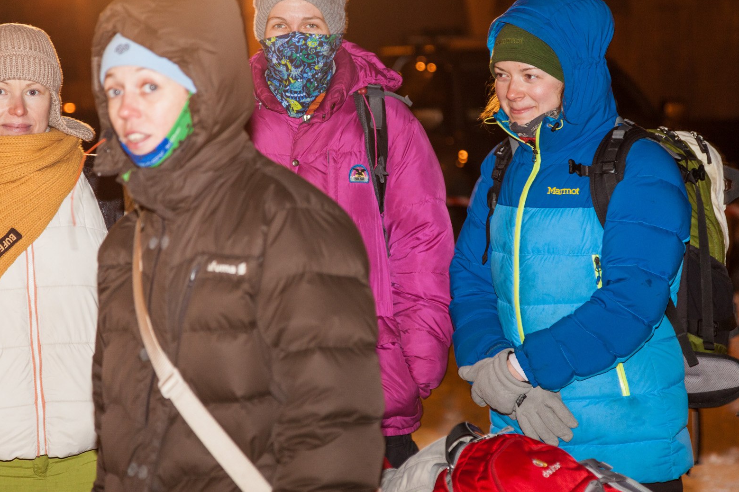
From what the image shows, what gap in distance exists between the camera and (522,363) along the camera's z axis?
3032mm

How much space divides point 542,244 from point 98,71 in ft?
4.92

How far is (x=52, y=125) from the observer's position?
3.34 meters

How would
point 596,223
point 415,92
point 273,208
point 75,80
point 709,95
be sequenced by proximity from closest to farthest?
point 273,208 < point 596,223 < point 415,92 < point 709,95 < point 75,80

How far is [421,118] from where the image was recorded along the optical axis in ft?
27.3

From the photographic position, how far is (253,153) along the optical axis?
88.3 inches

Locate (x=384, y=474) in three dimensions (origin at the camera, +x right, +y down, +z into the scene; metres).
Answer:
(0.05, 0.77, 3.22)

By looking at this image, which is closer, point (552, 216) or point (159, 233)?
point (159, 233)

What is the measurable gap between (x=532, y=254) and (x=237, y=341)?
4.37 feet

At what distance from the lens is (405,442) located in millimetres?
3458

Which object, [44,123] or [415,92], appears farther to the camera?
[415,92]

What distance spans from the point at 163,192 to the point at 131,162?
16cm

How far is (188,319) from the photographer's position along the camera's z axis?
211 cm

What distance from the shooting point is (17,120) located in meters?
3.18

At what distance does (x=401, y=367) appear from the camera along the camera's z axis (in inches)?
131

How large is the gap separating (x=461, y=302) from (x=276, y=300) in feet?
4.80

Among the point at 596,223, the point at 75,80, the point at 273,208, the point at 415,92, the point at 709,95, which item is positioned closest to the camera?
the point at 273,208

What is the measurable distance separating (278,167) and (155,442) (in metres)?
0.68

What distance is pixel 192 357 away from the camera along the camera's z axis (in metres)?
2.10

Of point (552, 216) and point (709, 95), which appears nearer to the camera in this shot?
point (552, 216)

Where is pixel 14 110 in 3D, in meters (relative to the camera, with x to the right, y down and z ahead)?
(-1.19, -0.46, 3.18)

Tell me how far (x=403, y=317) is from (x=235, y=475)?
1385 mm

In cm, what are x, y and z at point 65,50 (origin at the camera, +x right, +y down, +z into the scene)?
(-1224, -788, 3799)
